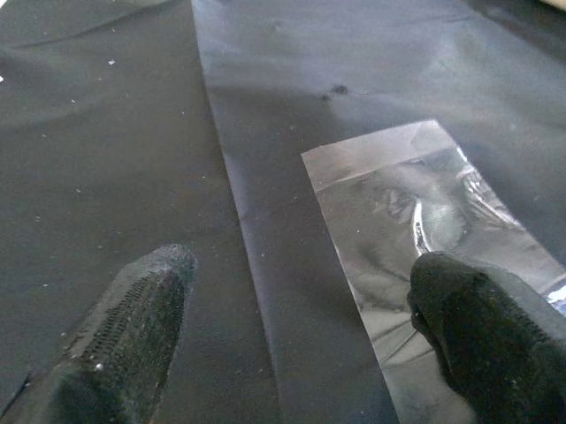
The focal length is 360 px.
Distance from camera: which is greater, point column 465, row 310 or point column 331, row 180?
Point column 331, row 180.
Which one's nearer, point column 410, row 303 or point column 322, row 66?
Looks like point column 410, row 303.
Given point column 44, row 201 and point column 412, row 341, return the one farther from the camera.
Point column 44, row 201 is further.
What's the distance to point column 436, row 117 from the camera position in cm?
18.5cm from the camera.
